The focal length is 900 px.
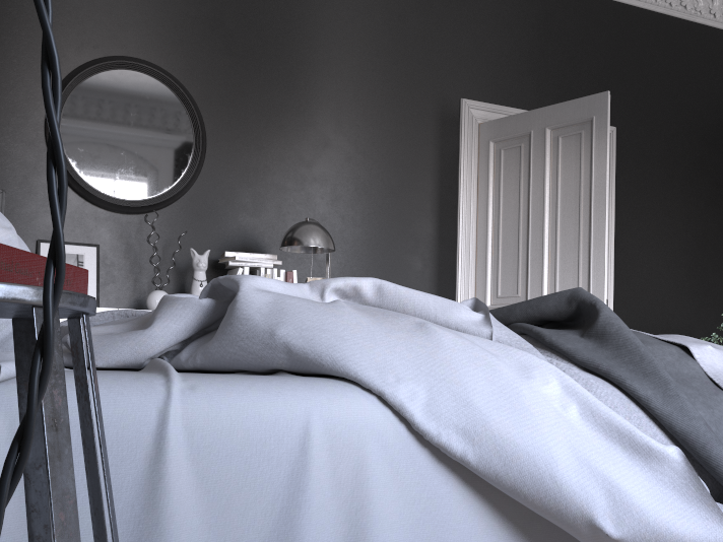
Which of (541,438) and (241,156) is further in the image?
(241,156)

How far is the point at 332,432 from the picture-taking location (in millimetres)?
1615

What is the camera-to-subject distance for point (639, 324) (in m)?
6.96

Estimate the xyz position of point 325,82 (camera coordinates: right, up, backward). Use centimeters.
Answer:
(-23, 122, -597)

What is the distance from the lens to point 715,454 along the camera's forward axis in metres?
1.73

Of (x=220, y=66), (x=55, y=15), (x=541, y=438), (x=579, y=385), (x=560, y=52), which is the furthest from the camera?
(x=560, y=52)

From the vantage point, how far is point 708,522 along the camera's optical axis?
163cm

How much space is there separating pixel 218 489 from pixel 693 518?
0.87 m

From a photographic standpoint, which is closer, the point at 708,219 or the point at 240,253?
the point at 240,253

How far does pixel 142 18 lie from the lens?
216 inches

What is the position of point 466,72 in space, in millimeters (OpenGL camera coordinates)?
(743, 1396, -6454)

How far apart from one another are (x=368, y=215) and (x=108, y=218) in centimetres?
168

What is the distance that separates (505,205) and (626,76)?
5.72ft

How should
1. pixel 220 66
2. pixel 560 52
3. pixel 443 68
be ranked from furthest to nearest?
pixel 560 52, pixel 443 68, pixel 220 66

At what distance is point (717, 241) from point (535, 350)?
19.8ft

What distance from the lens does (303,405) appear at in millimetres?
1606

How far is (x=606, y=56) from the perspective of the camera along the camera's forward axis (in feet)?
23.1

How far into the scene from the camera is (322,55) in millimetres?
5978

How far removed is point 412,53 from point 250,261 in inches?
79.6

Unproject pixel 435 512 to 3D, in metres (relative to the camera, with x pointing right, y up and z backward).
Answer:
(0.14, -0.46, -1.69)

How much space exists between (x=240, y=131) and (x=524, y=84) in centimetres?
223

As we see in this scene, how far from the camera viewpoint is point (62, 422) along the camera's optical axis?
87cm

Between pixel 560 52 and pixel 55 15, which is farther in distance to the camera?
pixel 560 52
